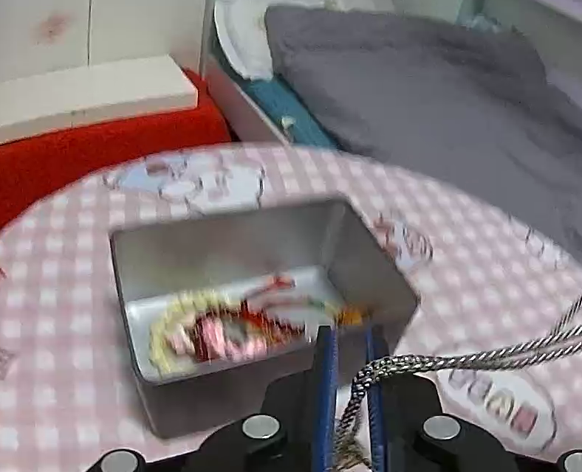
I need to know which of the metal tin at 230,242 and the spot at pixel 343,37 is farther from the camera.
the spot at pixel 343,37
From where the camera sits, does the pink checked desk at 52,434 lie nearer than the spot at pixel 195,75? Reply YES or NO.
YES
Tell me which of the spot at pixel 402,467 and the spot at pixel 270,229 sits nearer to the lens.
the spot at pixel 402,467
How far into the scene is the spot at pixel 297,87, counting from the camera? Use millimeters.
1098 mm
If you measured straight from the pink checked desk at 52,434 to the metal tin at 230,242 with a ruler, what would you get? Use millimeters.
152 mm
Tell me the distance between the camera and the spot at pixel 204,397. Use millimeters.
195 mm
